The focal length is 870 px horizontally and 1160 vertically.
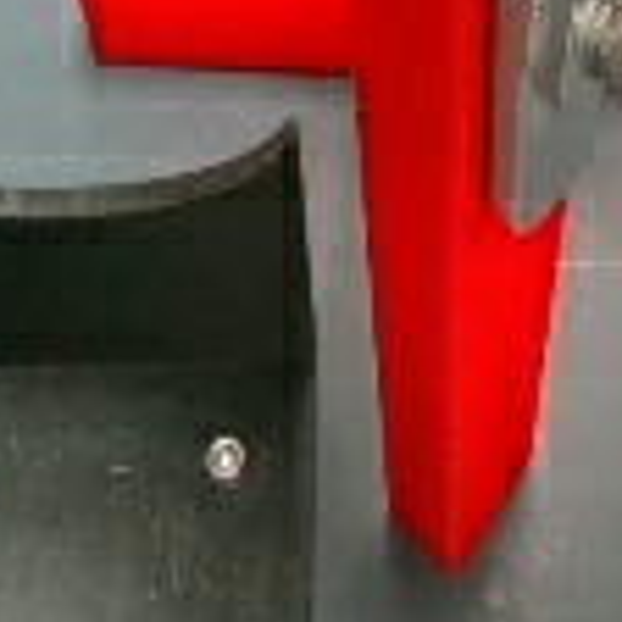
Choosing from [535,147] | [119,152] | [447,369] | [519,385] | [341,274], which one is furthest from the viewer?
[119,152]

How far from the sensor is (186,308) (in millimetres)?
233

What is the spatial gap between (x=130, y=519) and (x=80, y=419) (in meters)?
0.027

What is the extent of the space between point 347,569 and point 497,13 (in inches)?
5.09

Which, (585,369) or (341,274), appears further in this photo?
(341,274)

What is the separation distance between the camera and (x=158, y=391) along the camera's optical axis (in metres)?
0.247

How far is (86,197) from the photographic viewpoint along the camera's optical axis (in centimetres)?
21.3

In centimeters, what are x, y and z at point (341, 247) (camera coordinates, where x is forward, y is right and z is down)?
(27.2, 1.0, -1.5)

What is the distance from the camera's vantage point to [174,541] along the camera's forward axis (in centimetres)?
22.9

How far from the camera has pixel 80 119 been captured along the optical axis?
0.302 metres

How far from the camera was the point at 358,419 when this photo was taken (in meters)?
0.247

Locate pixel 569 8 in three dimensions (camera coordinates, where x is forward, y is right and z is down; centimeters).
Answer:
(12.1, 3.7, -3.3)

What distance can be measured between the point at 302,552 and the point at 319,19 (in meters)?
0.135

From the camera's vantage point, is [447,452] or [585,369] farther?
[585,369]

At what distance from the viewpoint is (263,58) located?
0.993ft

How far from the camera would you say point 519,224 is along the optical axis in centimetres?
15.3

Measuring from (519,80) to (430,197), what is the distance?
0.100ft

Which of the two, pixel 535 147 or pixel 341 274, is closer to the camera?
pixel 535 147

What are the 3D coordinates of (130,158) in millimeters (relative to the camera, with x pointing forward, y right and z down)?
(294, -57, -37)

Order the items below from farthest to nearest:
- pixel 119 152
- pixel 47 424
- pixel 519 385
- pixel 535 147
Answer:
pixel 119 152, pixel 47 424, pixel 519 385, pixel 535 147

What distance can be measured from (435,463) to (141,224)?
0.082 meters

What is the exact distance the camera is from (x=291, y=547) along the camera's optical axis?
0.226m

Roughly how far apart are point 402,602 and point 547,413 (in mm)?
59
